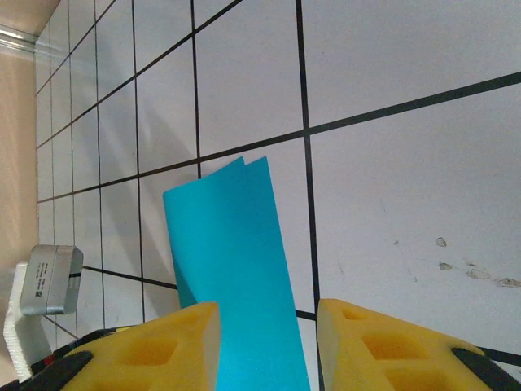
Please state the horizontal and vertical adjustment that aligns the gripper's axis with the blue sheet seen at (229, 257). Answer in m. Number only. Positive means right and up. -0.024, -0.062
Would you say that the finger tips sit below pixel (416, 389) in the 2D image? no
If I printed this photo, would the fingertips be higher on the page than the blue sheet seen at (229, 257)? no
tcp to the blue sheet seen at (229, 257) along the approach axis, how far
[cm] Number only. 11.2
